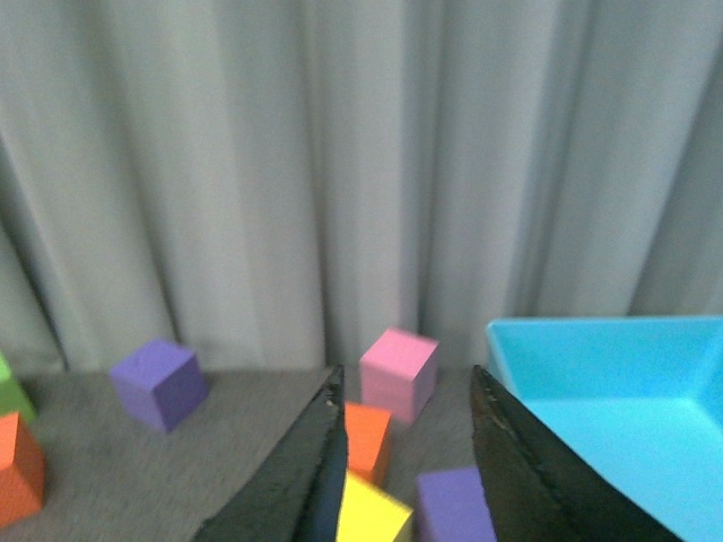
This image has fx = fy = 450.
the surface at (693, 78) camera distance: 38 cm
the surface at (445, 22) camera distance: 40 cm
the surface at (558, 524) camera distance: 6 cm
